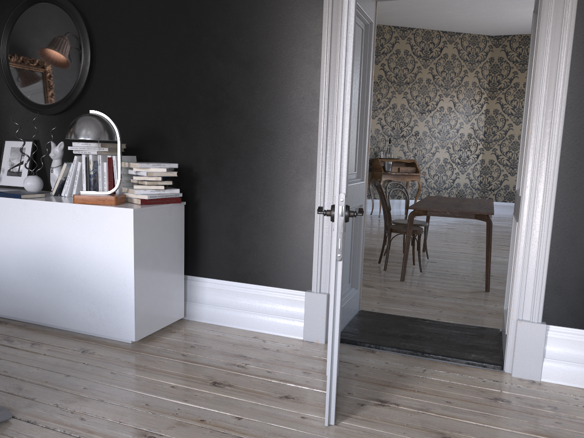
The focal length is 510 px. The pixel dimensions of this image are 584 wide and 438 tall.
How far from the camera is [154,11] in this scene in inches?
141

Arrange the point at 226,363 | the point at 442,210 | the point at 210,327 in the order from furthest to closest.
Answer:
the point at 442,210, the point at 210,327, the point at 226,363

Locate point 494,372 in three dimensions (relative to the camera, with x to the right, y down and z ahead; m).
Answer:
(1.20, 0.85, 3.01)

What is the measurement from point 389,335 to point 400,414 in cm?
105

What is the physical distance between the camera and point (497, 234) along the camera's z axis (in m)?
8.65

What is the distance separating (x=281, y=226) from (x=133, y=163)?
105cm

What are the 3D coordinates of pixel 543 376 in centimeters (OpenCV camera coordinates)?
(144, 85, 290)

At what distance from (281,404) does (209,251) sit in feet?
4.72

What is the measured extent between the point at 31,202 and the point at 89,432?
175cm

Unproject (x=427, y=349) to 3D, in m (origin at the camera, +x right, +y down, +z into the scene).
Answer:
(0.88, 0.78, 3.27)

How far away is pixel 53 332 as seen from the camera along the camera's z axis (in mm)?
3410

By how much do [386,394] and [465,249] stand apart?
4.84m

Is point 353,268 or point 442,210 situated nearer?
point 353,268

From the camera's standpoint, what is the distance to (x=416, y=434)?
2.30m

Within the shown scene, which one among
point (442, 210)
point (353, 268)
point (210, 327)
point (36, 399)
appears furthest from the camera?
point (442, 210)

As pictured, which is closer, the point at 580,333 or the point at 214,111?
the point at 580,333

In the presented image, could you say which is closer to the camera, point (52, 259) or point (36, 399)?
point (36, 399)

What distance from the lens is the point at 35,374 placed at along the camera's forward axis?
277 centimetres

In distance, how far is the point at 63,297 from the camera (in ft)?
11.0

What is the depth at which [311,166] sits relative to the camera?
3295mm

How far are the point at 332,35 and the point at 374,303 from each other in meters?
2.25

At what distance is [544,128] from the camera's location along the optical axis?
9.09ft

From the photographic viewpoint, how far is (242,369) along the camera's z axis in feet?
9.59
